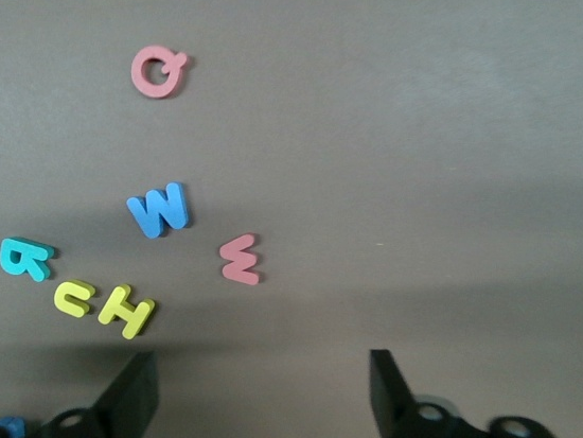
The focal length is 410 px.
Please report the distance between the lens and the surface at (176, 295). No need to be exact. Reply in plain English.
About 296 mm.
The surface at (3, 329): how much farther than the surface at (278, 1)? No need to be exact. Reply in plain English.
The surface at (3, 329) is 44 mm farther back.
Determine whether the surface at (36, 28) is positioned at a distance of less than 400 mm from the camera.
Yep.
